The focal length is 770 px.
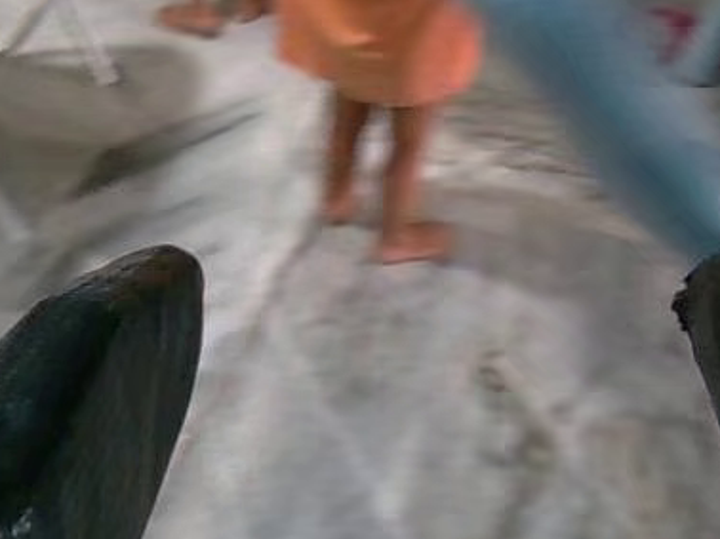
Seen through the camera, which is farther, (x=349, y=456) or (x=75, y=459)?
(x=349, y=456)

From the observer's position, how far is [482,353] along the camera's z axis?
1034mm

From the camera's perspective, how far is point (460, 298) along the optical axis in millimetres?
1099

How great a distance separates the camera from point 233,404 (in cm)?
97.9

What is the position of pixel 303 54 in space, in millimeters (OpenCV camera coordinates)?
(-68, -256, 903)

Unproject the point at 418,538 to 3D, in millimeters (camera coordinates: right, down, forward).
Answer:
(64, 299, 875)

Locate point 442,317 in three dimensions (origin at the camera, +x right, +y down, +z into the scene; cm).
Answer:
(11.4, 6.5, 107.4)

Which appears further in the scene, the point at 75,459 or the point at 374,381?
the point at 374,381

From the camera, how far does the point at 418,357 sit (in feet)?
3.375

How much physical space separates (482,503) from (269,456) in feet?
0.841

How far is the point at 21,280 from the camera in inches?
43.93

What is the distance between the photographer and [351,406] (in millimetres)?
977

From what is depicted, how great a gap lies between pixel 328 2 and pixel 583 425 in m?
0.596

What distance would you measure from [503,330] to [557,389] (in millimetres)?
110

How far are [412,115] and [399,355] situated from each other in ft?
1.035

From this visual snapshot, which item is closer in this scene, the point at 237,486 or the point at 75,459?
the point at 75,459

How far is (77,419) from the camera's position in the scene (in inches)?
2.57

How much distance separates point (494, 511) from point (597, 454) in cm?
15.3

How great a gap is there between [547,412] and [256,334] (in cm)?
39.5

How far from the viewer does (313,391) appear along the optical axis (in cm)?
99.1

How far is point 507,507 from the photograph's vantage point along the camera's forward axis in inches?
35.38
